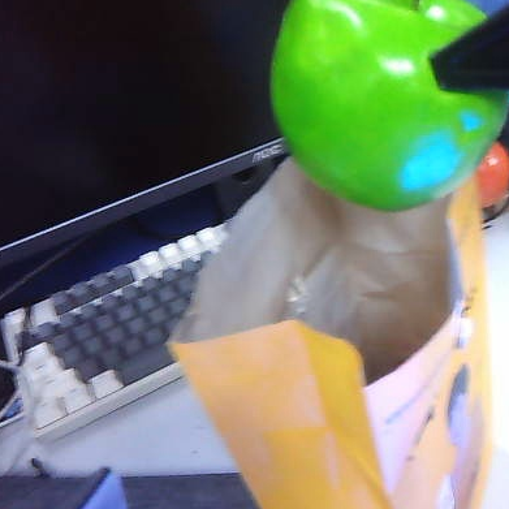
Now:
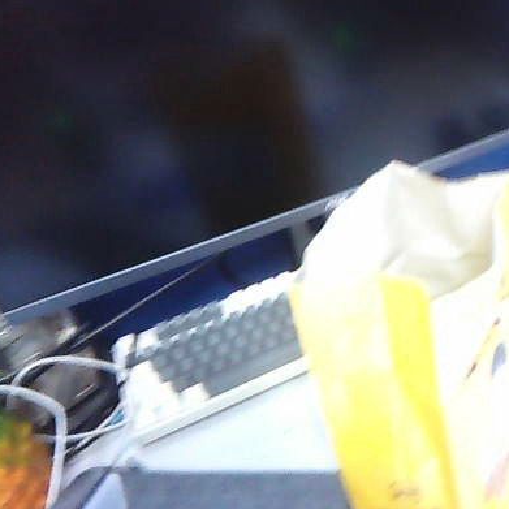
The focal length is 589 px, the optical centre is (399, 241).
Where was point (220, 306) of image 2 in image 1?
[131, 270]
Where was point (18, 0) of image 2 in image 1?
out of view
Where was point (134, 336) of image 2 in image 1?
[26, 310]
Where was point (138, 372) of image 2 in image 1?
[34, 357]
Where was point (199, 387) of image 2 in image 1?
[111, 374]
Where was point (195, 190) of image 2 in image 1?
[80, 146]
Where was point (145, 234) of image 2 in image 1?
[17, 205]
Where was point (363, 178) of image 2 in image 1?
hidden
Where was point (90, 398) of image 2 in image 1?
out of view
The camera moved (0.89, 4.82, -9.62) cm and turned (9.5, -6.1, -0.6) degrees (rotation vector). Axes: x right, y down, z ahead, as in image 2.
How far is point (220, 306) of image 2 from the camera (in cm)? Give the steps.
Match in image 1: (131, 270)
Lens distortion: small
Without the rotation = (131, 270) rotated by (-9.5, 6.1, 0.6) degrees = (198, 364)
Parallax in y = 364 − 306 = 58 px
Pixels from centre = 364 − 241 = 123 px
Depth = (focal length × move down − pixels from centre × move ahead) ÷ parallax = (589 × 4.82 − 123 × (-9.62)) ÷ 58 = (2838.98 − (-1183.26)) ÷ 58 = 4022.24 ÷ 58 = 69.3 cm
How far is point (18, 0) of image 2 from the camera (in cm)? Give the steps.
Match in image 1: out of view, so can't triangulate
Estimated depth ≈ 41.2 cm
